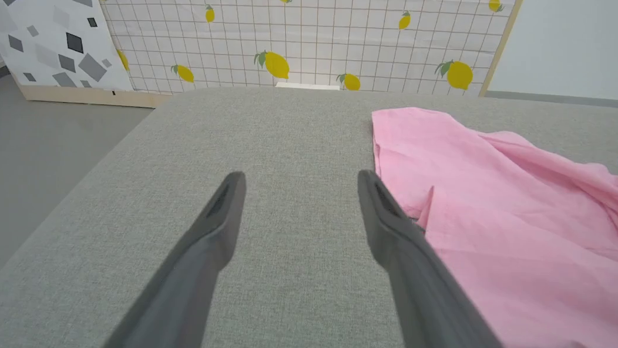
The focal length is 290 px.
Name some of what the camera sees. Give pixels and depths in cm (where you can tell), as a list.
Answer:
- lemon-patterned grid screen [296, 17]: 83.2 cm
- garment [502, 206]

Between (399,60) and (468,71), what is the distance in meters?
0.218

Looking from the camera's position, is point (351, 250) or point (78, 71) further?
point (78, 71)

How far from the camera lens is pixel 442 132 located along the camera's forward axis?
0.327m

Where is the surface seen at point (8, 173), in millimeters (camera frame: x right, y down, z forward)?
(-973, 2, 829)

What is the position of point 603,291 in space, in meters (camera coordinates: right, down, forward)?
(0.198, 0.079, 0.197)

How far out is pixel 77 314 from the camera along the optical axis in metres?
0.199

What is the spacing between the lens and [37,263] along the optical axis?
0.761 ft

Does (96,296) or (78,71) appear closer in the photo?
(96,296)

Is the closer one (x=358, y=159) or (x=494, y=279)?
(x=494, y=279)

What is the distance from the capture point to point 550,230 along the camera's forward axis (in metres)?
0.245

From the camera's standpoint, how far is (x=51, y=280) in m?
0.219

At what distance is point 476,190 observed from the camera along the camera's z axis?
281 millimetres

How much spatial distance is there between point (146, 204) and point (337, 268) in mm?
195

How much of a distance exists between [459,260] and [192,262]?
0.683 ft

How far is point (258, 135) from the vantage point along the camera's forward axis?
35.3 centimetres

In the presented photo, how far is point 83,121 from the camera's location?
1.046 meters

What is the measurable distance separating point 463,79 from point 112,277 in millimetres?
1028
